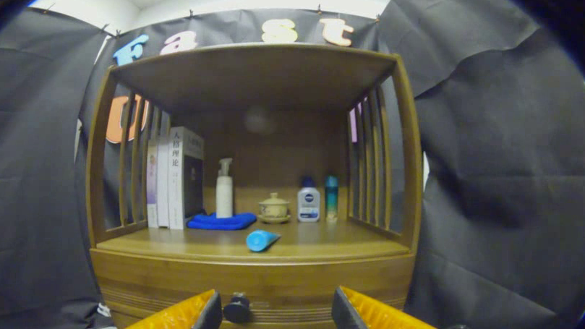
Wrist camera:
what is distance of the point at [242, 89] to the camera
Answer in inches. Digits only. 20.9
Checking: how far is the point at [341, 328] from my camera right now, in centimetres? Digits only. 10.3
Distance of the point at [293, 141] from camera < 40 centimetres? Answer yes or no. No.
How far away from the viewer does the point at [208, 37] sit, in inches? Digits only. 40.4
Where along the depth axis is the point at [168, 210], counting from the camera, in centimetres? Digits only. 47.8
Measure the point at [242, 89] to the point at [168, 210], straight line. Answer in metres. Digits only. 0.373
